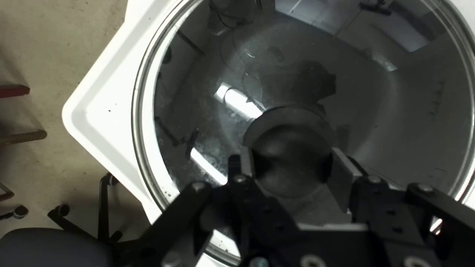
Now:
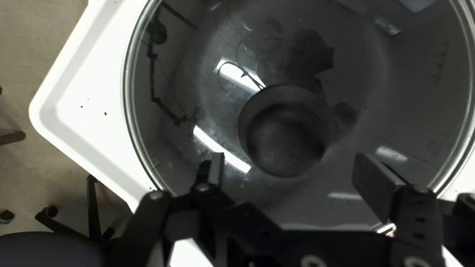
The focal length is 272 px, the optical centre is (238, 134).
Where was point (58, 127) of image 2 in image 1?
[86, 127]
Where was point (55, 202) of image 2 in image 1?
[67, 201]
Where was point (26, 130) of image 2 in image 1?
[48, 130]
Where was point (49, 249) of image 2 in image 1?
[59, 246]
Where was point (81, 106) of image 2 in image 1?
[109, 110]
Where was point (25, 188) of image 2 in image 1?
[41, 186]
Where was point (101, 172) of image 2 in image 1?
[121, 172]
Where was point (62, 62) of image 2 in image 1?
[96, 69]
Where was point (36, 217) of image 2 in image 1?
[49, 214]
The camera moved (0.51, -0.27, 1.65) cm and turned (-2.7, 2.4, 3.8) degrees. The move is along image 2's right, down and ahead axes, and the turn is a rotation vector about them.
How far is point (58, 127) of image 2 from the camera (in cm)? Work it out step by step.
Same point in image 1: (86, 127)
Lens distortion: small
Corrected for the turn = (86, 127) rotated by (2.7, -2.4, -3.8) degrees = (70, 125)
Shift in x = 70 - 58 = 12 px
Pixels from centre = 70 - 238 = -168 px
Depth = (focal length * move right - pixels from centre * move ahead) / shift = (272 * 0.51 - (-168) * 1.65) / 12 = (138.72 - (-277.2)) / 12 = 415.92 / 12 = 34.7 cm
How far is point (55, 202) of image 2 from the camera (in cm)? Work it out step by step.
Same point in image 1: (67, 201)
Lens distortion: small
Corrected for the turn = (67, 201) rotated by (2.7, -2.4, -3.8) degrees = (57, 201)
Shift in x = 57 - 55 = 2 px, too small to triangulate
Depth by eye: about 135.3 cm
